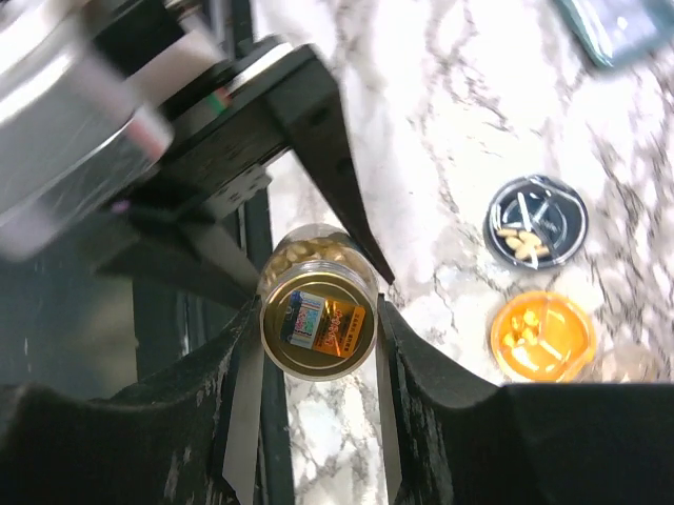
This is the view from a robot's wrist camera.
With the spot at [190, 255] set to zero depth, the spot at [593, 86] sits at 19.0 cm.
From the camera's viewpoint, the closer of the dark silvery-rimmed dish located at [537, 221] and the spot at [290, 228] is the dark silvery-rimmed dish located at [537, 221].
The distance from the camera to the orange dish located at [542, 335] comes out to 32.5 cm.
